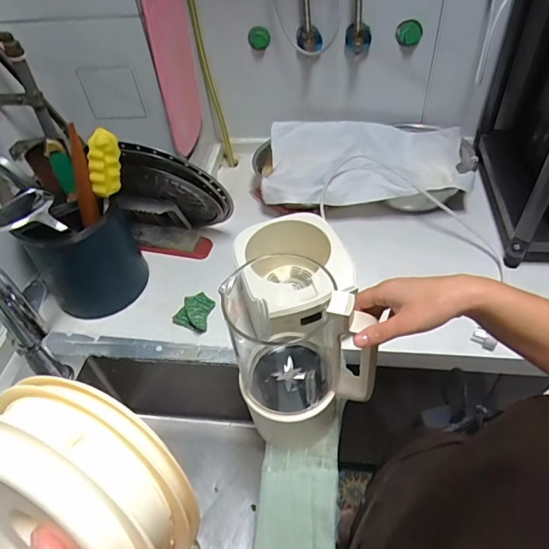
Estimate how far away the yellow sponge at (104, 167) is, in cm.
70.5
